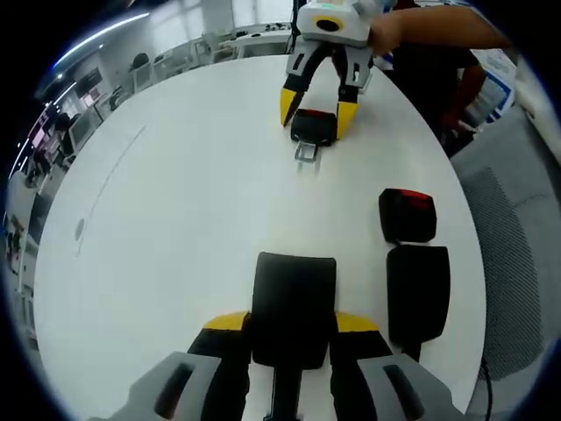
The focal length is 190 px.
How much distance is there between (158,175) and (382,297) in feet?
0.890

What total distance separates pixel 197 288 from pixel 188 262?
2.5 cm

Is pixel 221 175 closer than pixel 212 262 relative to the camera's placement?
No

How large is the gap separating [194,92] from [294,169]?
348 millimetres

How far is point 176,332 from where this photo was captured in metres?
0.112

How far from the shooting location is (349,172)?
178 millimetres

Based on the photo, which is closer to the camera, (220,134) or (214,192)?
(214,192)

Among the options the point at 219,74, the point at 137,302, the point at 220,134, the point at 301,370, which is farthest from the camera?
the point at 219,74

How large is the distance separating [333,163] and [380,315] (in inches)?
5.93

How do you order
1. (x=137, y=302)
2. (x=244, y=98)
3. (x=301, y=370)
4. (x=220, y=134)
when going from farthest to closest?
(x=244, y=98) > (x=220, y=134) > (x=137, y=302) > (x=301, y=370)

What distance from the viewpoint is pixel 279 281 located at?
10.0 cm

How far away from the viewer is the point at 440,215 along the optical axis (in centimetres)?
15.6

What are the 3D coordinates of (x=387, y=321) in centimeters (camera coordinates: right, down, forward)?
(7.7, 7.6, 11.6)

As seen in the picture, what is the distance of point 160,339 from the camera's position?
0.106 metres

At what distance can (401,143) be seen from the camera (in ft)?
0.674

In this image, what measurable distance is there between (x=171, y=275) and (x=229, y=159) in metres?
0.134

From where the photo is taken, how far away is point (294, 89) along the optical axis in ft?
0.597

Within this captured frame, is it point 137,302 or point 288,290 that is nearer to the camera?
point 288,290

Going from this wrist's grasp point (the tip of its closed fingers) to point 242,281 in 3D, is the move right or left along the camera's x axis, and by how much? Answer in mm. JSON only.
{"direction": "left", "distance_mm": 38}

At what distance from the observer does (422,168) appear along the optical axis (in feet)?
0.609

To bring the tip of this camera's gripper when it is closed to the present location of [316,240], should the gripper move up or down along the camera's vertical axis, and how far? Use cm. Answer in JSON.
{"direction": "up", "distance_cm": 4.5}

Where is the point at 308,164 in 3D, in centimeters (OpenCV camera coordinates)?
(2.1, -6.1, 18.3)

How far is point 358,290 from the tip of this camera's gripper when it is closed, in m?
0.052

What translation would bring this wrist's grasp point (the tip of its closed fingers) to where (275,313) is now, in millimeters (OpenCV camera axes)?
(-10, -10, -23)

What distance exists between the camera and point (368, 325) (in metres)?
0.081

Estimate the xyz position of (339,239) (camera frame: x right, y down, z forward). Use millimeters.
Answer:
(42, 12, 147)

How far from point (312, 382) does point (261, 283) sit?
3.46 inches
